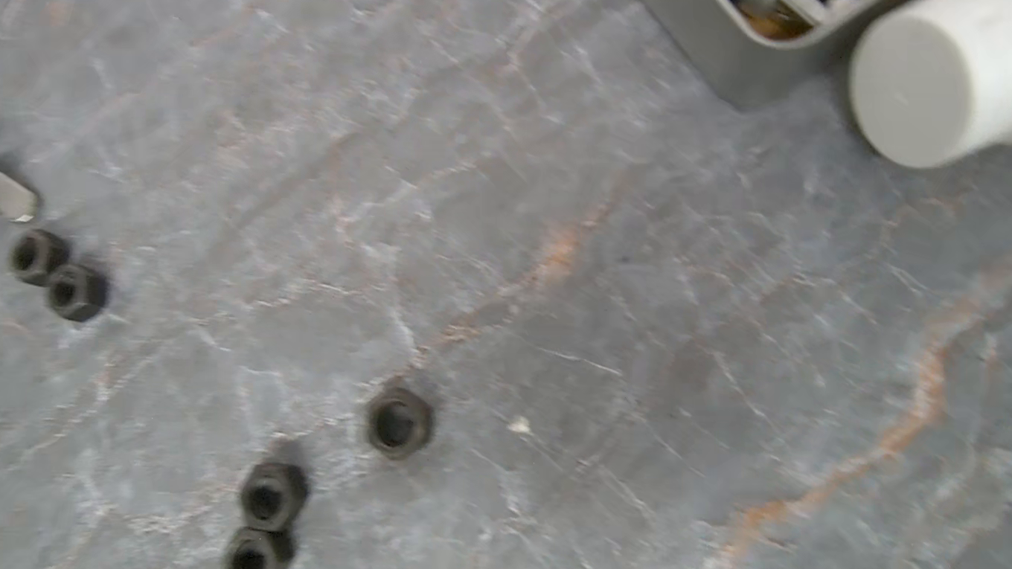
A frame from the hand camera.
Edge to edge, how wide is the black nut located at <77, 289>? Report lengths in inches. Approximately 1.0 in
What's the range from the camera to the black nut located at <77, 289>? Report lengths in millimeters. Approximately 219 mm
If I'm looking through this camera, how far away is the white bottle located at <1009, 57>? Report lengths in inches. Approximately 4.6 in
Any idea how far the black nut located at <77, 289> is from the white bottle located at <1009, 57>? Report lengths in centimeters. Approximately 31.3 cm
